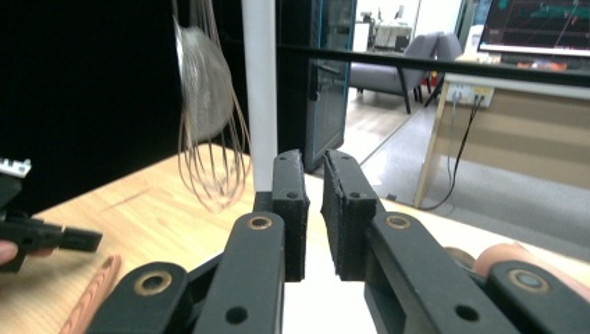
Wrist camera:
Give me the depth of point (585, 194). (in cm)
It's 181.1 centimetres away.

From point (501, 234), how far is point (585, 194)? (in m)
About 0.825 metres, straight-line.

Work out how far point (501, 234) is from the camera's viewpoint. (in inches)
The depth is 58.0 inches.

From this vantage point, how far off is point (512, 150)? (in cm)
It's about 129.7 centimetres away.

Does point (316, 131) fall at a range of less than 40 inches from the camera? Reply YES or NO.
NO

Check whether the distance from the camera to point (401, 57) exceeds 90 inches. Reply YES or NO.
NO

